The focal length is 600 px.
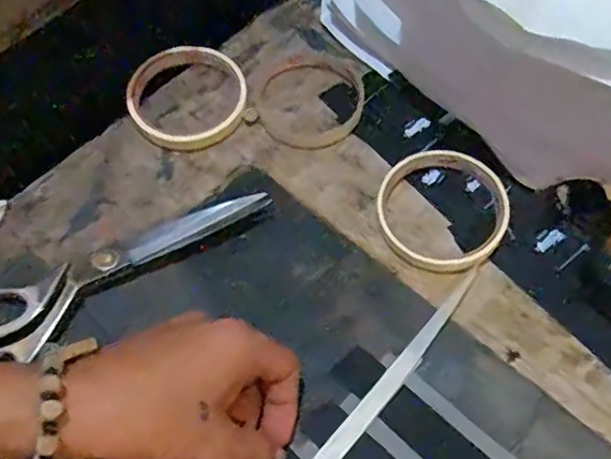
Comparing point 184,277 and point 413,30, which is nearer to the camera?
point 184,277

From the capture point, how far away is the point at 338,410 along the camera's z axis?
13.60 inches

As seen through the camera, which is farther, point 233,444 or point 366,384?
point 366,384

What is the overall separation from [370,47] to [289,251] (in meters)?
0.185

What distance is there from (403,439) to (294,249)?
0.445ft

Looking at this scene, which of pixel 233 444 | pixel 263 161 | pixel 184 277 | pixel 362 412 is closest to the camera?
pixel 233 444

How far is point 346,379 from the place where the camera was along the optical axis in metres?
0.354

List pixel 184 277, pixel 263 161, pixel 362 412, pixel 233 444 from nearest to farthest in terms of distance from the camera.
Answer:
pixel 233 444
pixel 362 412
pixel 184 277
pixel 263 161

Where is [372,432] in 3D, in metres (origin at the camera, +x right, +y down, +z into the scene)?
(0.038, 0.116, 0.342)

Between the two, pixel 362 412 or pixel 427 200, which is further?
pixel 427 200

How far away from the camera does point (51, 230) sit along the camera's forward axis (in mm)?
409

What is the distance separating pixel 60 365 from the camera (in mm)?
249

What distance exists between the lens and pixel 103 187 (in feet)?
1.386

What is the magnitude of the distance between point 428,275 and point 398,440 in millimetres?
105

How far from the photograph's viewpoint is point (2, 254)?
39.9 cm

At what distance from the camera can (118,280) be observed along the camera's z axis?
381mm

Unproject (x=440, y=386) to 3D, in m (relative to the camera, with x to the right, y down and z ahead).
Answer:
(0.079, 0.092, 0.351)

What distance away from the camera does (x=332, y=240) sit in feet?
1.326

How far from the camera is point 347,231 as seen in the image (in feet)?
1.339

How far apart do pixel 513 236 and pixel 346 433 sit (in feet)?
0.557

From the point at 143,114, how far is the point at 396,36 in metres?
0.200

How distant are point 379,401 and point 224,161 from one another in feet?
0.662

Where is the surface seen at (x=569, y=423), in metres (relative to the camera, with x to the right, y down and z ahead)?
(0.150, 0.110, 0.340)
